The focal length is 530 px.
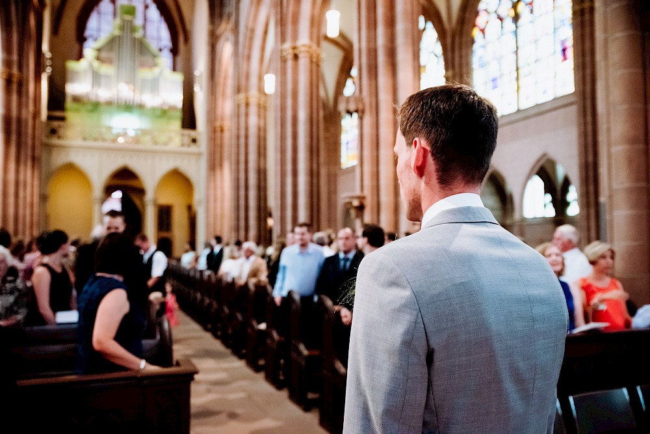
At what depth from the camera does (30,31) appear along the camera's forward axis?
63.3 ft

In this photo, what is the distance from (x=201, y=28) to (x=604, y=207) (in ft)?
70.8

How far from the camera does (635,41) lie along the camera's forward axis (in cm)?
534

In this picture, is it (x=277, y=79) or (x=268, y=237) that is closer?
(x=277, y=79)

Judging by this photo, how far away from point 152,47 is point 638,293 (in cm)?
2482

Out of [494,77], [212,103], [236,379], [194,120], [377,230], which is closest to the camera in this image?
[377,230]

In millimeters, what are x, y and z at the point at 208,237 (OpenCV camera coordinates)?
(-4848, 842, 22062)

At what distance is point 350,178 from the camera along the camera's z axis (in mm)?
22500

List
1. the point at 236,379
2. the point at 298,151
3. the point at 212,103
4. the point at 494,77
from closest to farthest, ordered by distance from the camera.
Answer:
the point at 236,379, the point at 298,151, the point at 494,77, the point at 212,103

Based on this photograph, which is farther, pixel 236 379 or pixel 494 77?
pixel 494 77

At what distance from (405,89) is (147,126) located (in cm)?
1841

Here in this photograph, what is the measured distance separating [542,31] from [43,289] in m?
14.2

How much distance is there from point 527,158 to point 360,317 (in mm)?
15522

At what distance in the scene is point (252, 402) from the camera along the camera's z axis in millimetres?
5559

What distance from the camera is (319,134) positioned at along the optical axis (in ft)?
43.7

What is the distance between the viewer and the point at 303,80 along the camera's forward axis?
1319 cm

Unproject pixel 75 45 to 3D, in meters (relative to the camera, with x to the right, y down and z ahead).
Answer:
(-11.88, -8.14, 25.16)

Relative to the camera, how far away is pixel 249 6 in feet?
56.3

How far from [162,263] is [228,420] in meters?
2.47

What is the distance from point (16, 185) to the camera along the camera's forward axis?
59.3 feet

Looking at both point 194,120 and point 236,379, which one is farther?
point 194,120

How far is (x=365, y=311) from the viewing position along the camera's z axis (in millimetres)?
944

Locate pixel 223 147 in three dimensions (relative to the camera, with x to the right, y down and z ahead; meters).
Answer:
(-4.18, -2.88, 21.83)
